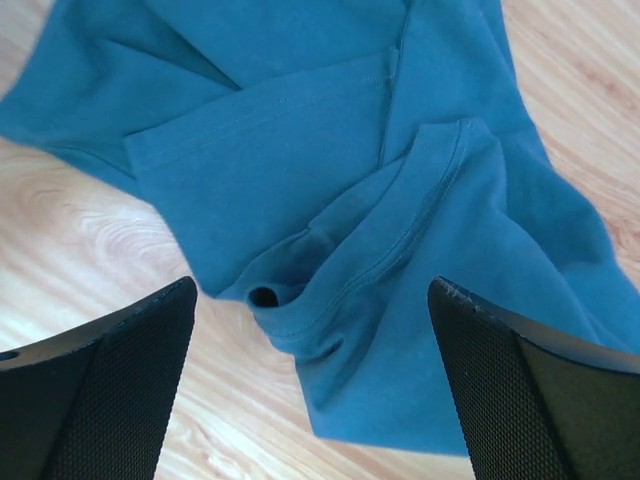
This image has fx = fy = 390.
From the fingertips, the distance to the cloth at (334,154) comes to 0.107m.
